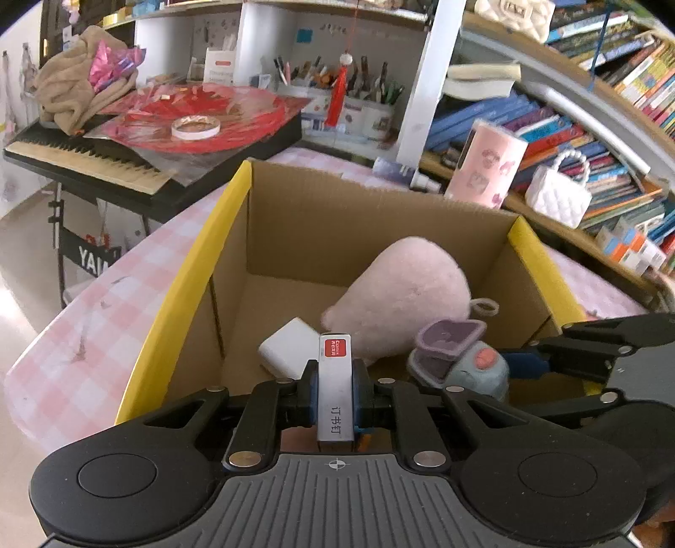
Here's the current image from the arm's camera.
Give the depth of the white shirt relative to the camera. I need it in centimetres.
The camera can't see the white shirt from here.
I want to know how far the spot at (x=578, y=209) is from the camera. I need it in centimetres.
about 44.7 cm
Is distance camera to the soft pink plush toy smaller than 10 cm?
no
